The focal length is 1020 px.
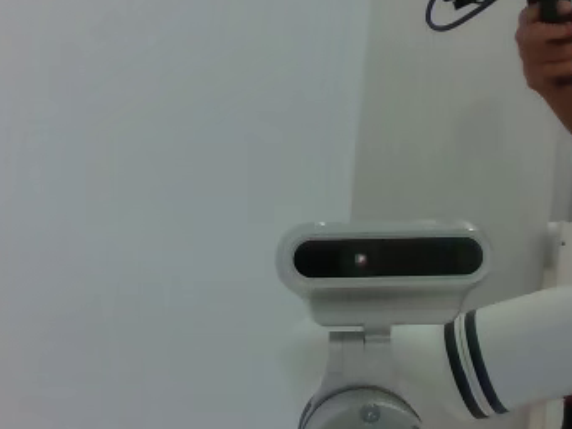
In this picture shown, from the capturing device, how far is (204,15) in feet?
2.929

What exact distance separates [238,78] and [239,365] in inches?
9.90

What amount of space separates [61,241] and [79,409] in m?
0.147

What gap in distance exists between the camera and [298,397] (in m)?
0.894

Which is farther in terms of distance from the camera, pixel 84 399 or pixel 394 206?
pixel 394 206

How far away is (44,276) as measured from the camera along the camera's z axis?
889 mm

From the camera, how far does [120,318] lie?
2.921 feet

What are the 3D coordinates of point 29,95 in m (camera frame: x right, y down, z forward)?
(-0.221, -0.103, 0.889)

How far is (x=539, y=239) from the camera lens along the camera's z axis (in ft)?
6.430

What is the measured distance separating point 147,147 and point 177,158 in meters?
0.028

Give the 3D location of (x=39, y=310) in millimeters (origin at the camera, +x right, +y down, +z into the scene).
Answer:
(-213, 83, 889)

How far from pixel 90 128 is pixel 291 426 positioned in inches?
12.34

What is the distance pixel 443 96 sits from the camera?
1964mm

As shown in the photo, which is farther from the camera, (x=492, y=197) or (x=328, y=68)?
(x=492, y=197)

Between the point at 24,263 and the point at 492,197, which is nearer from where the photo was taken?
the point at 24,263

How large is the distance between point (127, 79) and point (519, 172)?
3.982ft

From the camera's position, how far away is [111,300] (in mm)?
890

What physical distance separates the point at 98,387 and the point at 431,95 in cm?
122.4

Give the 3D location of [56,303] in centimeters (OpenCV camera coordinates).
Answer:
(-19.9, 7.7, 88.9)

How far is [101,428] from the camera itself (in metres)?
0.890

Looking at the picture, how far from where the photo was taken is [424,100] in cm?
196.8
